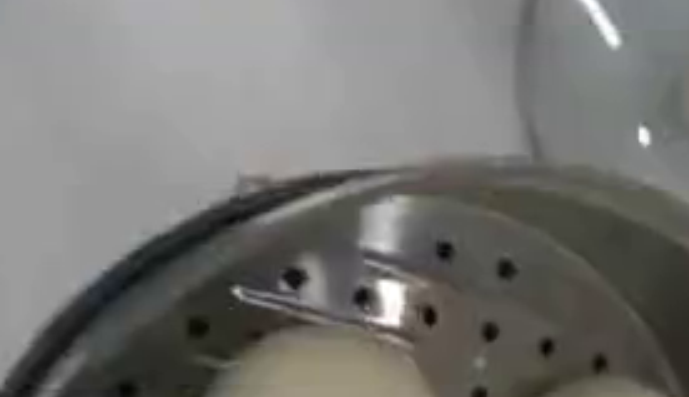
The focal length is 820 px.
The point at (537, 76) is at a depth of 0.479 metres.
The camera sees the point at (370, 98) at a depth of 0.444 metres.
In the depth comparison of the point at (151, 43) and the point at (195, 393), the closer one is the point at (195, 393).
